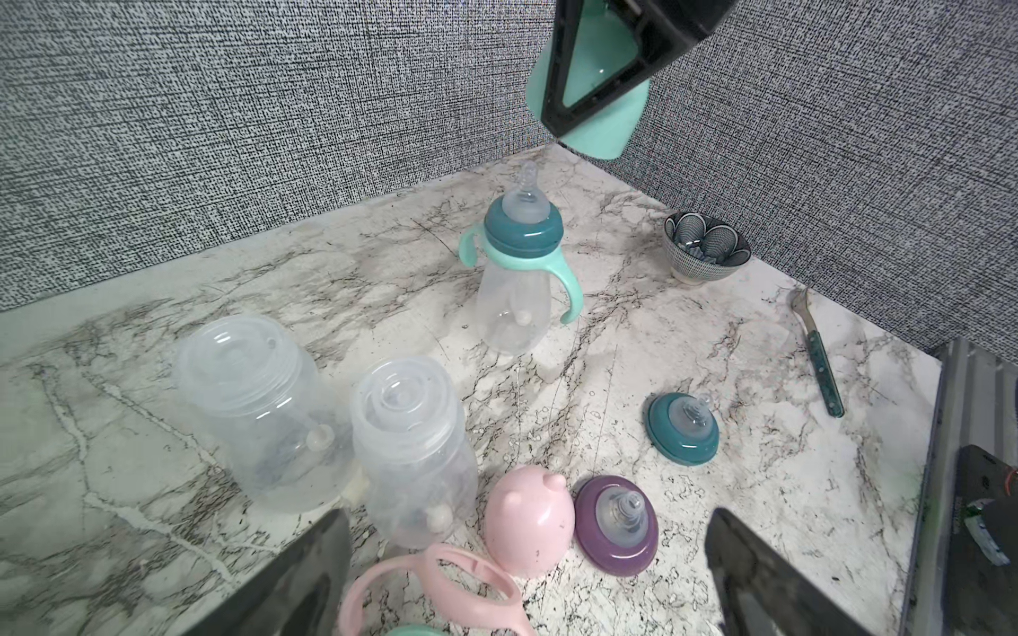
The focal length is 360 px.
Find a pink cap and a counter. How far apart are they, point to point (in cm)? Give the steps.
Pink cap: at (528, 522), depth ≈ 23.0 cm
Counter: at (771, 467), depth ≈ 32.8 cm
Difference across the image ≈ 22.6 cm
Depth difference = 32.8 − 23.0 = 9.8 cm
Distance = √(difference across the image² + depth difference²) = √(22.6² + 9.8²) = 24.6 cm
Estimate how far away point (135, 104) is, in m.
0.347
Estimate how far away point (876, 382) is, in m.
0.414
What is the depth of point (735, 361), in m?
0.405
